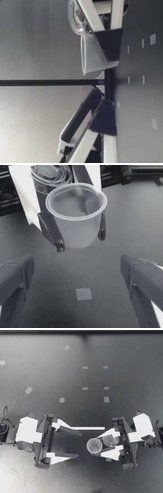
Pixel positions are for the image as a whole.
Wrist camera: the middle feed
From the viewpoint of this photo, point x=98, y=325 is 29.5 cm away.
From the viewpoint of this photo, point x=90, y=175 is 19.8 cm away.
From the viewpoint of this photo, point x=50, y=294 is 32.4 cm away.
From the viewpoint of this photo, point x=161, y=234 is 42.3 cm away.
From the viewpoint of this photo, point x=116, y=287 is 33.7 cm away.
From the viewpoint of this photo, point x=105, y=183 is 24.3 cm away.
